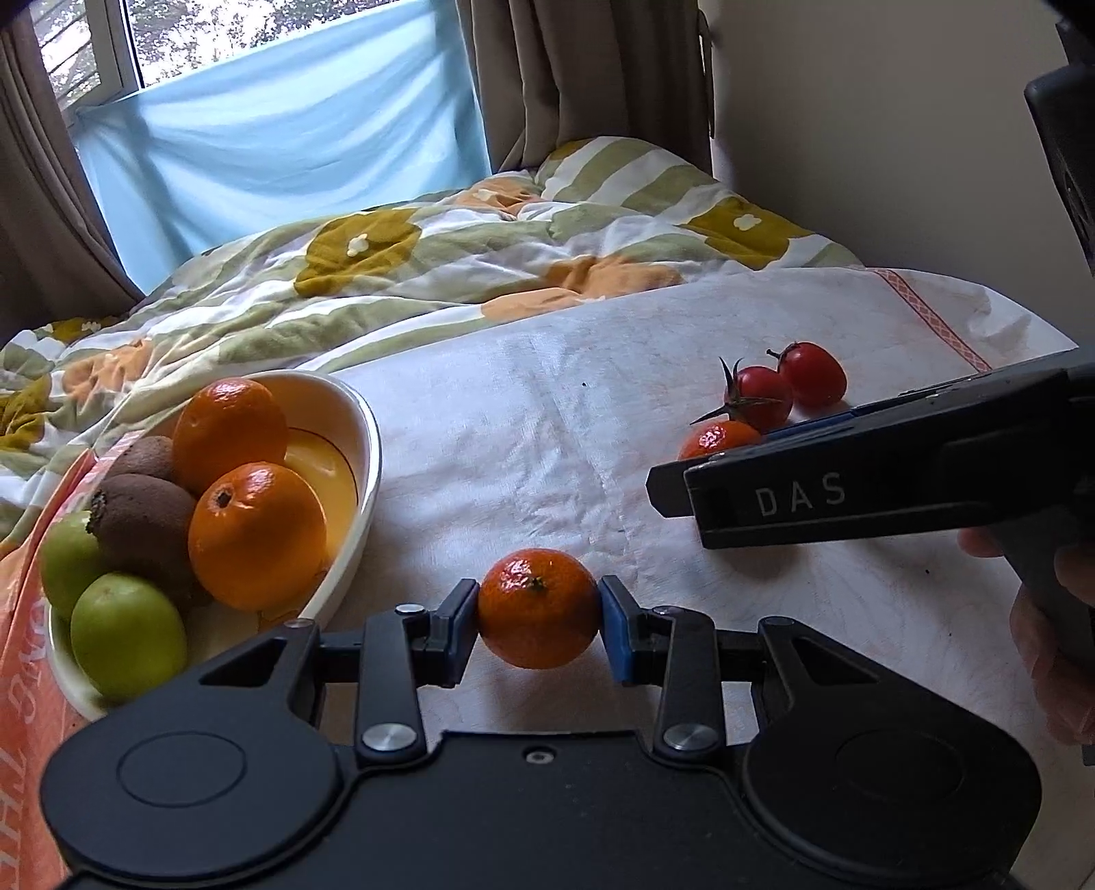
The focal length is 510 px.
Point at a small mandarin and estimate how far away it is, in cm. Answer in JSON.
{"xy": [539, 608], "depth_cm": 13.0}
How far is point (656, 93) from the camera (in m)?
1.054
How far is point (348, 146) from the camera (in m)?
1.124
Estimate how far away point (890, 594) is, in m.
0.159
